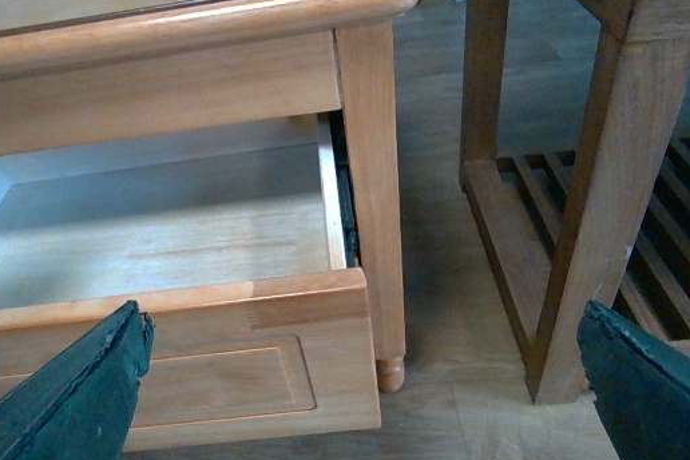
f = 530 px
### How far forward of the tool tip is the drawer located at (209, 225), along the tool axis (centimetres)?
31.6 centimetres.

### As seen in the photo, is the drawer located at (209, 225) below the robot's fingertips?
No.

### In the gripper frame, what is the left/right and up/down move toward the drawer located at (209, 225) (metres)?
0.095 metres to the left, then 0.188 metres down.

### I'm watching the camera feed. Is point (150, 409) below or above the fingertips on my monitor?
Below.

